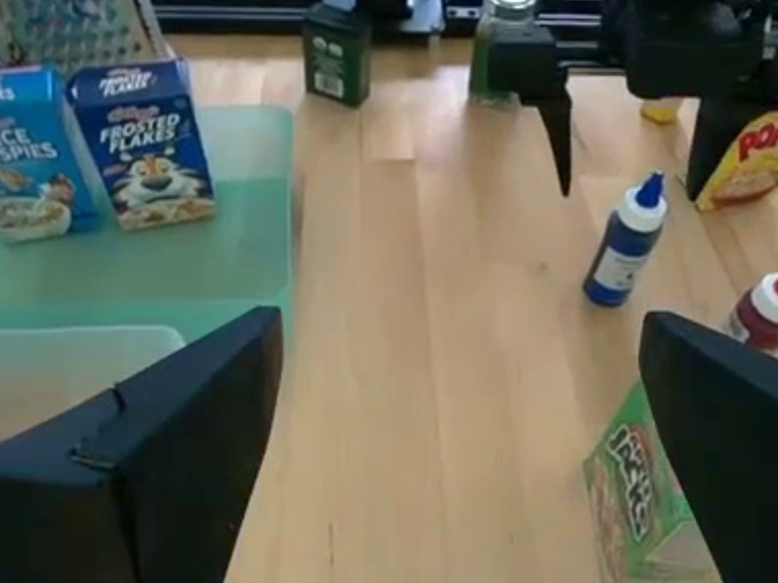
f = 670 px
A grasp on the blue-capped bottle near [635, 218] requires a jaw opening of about 1.2 inches.
